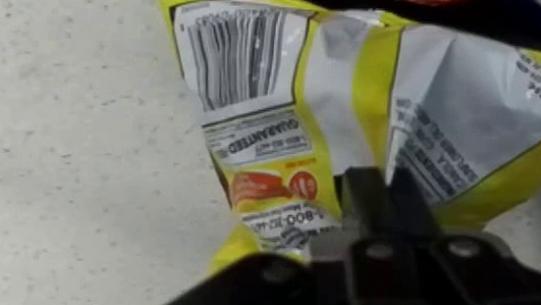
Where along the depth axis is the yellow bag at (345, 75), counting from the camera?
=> 17.0 cm or so.
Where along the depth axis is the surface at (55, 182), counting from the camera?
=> 36.9 cm or so.
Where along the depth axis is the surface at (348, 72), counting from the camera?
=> 17.0 cm or so.
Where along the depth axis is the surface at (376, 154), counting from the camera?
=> 17.3 cm or so.
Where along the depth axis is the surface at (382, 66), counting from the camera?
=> 16.8 cm or so.
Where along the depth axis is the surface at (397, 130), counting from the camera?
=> 17.0 cm or so.
